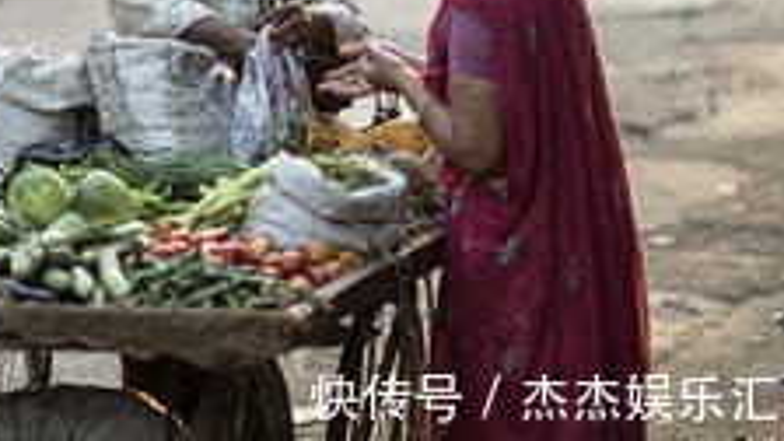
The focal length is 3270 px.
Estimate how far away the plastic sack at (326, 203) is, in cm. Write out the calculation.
Opposite edges: (250, 200), (409, 224)
Actual span ≈ 30.2 cm
Apparent span = √((409 - 250)² + (224 - 200)²) = 161 px
Depth = focal length · actual span / apparent span = 3270 · 30.2 / 161 = 613.4 cm
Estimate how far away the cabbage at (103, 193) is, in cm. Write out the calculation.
Opposite edges: (72, 202), (142, 202)
Actual span ≈ 13.7 cm
Apparent span = 142 - 72 = 70 px
Depth = focal length · actual span / apparent span = 3270 · 13.7 / 70 = 640.0 cm
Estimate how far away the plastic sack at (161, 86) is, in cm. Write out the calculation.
Opposite edges: (90, 82), (236, 82)
Actual span ≈ 30.7 cm
Apparent span = 236 - 90 = 146 px
Depth = focal length · actual span / apparent span = 3270 · 30.7 / 146 = 687.6 cm
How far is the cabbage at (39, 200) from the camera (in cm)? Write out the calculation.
Opposite edges: (5, 197), (72, 196)
Actual span ≈ 12.8 cm
Apparent span = √((72 - 5)² + (197 - 196)²) = 67 px
Depth = focal length · actual span / apparent span = 3270 · 12.8 / 67 = 624.7 cm
